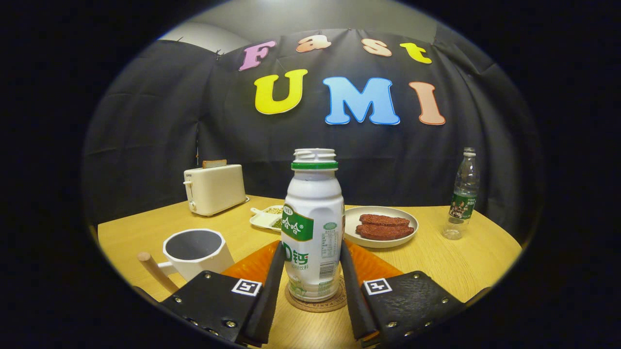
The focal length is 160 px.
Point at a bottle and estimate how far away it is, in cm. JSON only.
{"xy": [313, 210], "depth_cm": 10.8}
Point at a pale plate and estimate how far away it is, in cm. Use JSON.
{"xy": [374, 210], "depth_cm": 40.3}
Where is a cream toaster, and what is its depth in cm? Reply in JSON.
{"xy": [214, 182], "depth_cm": 48.8}
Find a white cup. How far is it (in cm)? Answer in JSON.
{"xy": [197, 252], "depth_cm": 13.7}
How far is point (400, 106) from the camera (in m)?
0.62
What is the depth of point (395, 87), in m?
0.61
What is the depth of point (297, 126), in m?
0.76
